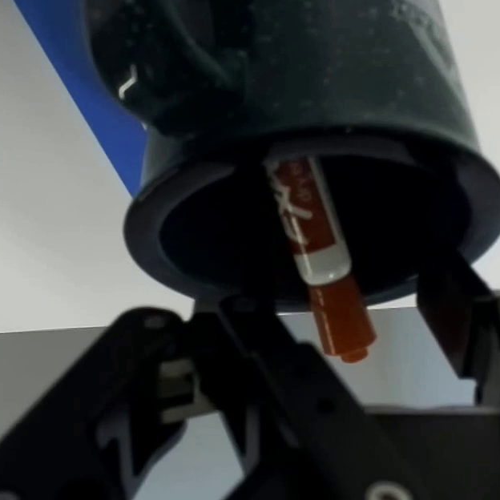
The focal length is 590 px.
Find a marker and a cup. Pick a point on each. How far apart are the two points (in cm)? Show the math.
Marker: pixel (310, 219), depth: about 17.7 cm
Cup: pixel (299, 44), depth: about 13.8 cm
Difference in the image plane: about 4.2 cm
Depth difference = 17.7 - 13.8 = 3.9 cm
Straight-line distance = sqrt(difference in the image plane^2 + depth difference^2) = sqrt(4.2^2 + 3.9^2) = 5.7 cm
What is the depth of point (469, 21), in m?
0.210
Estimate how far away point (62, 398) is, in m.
0.095
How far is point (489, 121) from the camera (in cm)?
25.7
